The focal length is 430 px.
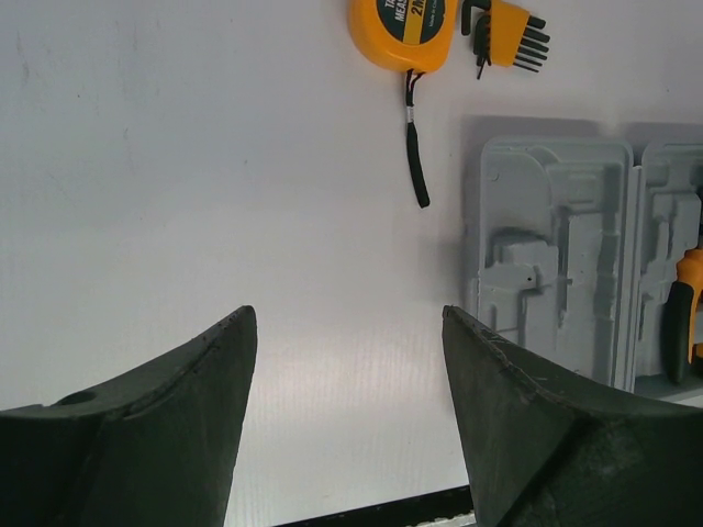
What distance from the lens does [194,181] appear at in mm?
223

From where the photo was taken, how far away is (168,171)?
0.718ft

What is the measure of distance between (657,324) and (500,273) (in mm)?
160

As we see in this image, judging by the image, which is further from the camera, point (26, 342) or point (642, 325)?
point (642, 325)

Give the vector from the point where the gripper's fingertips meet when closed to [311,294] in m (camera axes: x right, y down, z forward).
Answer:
(-0.023, -0.001, 0.102)

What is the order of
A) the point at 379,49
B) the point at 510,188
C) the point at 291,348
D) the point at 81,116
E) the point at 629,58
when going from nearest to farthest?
the point at 81,116 → the point at 379,49 → the point at 291,348 → the point at 510,188 → the point at 629,58

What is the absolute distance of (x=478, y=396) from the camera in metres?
0.108

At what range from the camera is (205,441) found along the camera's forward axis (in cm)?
9.9

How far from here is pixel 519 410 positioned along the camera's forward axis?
0.081 metres

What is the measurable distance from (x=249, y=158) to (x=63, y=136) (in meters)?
0.088

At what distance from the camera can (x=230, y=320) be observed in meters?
0.129

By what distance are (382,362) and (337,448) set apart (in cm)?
6.2

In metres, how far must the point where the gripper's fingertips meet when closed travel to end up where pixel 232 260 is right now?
0.110

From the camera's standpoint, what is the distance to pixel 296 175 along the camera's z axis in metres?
0.239

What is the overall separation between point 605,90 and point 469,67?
111 mm

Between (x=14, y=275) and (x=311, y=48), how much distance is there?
0.189 metres

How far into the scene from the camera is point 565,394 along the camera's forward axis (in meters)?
0.074

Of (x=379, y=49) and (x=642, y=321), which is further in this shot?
(x=642, y=321)

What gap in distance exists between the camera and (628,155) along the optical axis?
287mm

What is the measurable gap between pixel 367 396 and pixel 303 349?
0.054 m

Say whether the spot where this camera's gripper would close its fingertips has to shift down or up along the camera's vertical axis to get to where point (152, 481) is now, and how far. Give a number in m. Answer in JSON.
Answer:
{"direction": "down", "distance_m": 0.019}

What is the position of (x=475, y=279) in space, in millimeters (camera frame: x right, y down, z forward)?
(77, 10, 273)

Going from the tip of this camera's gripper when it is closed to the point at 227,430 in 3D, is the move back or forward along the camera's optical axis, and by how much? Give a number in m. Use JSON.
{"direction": "back", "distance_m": 0.034}

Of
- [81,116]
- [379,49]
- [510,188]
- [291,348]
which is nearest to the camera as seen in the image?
[81,116]

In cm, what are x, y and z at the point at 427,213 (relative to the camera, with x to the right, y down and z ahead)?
(4.6, -3.2, 26.8)

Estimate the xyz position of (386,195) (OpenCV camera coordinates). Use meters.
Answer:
(0.019, -0.041, 0.258)
